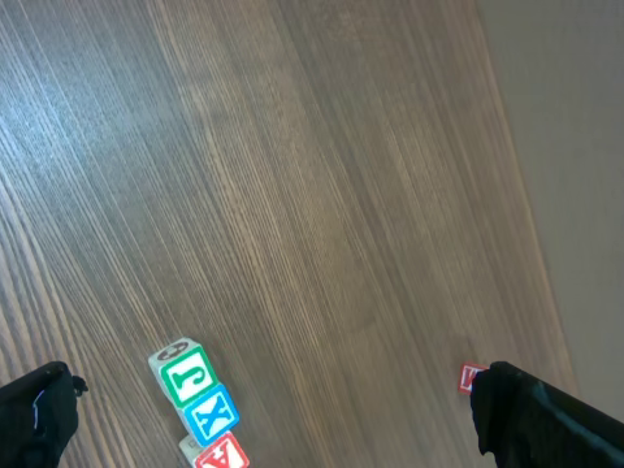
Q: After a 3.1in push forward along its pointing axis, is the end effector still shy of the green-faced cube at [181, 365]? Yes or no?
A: yes
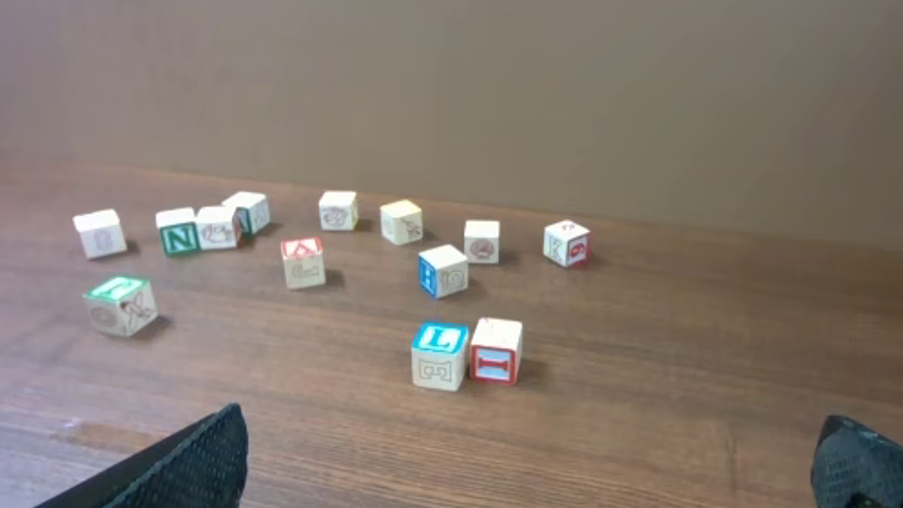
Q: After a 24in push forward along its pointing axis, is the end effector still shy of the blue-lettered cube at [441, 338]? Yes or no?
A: no
